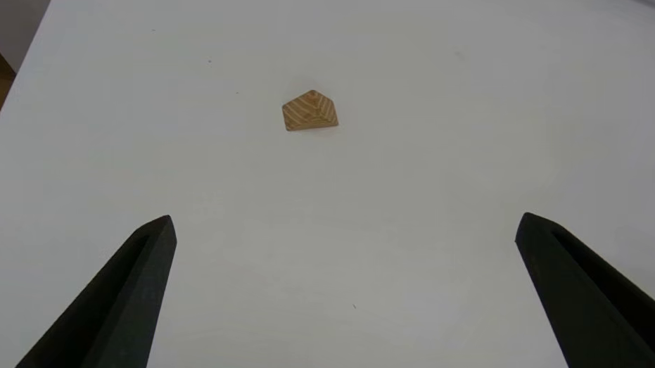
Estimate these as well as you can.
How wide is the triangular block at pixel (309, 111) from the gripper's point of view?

about 3.2 cm

